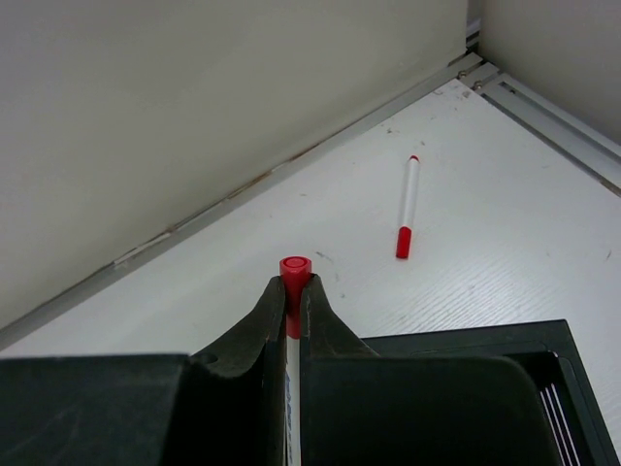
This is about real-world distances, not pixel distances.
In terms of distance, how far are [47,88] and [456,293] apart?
15.68 inches

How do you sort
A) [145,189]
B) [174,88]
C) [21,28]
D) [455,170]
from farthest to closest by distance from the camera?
1. [145,189]
2. [455,170]
3. [174,88]
4. [21,28]

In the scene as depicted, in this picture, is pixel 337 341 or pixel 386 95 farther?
pixel 386 95

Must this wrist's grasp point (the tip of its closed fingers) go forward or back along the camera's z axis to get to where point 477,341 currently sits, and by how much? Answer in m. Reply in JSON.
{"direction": "forward", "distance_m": 0.051}

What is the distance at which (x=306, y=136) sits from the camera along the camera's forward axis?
491mm

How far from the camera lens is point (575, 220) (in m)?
0.351

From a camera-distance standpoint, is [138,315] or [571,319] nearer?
[571,319]

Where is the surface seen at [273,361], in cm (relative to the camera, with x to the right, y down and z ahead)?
(-0.7, 2.4, 7.3)

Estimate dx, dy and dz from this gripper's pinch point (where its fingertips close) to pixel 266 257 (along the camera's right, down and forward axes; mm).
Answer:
(-45, 5, 271)

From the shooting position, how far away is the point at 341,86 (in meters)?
0.462

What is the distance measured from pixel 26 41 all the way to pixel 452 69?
1.512 feet

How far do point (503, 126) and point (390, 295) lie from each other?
0.766 ft

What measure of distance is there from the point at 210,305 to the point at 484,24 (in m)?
0.479

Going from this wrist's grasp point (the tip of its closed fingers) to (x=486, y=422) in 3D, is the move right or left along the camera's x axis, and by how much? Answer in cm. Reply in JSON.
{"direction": "right", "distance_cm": 1.9}

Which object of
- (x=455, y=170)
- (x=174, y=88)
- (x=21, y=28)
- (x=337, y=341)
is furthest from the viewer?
(x=455, y=170)

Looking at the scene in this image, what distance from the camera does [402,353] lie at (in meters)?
0.206

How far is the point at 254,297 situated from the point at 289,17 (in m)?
0.282

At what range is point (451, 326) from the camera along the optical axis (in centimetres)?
33.4

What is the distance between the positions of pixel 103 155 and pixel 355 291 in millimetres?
289

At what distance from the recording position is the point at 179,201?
18.68 inches

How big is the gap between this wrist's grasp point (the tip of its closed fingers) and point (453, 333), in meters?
0.104

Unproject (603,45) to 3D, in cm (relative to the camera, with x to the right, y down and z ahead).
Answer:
(27.8, -18.2, 36.3)

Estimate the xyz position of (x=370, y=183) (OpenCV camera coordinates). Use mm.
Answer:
(65, -59, 433)

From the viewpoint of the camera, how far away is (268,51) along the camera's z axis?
0.390 metres

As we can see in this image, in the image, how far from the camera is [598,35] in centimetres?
36.2

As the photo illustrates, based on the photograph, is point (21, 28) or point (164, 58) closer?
point (21, 28)

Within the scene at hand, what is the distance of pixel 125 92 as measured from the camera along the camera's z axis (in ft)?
1.161
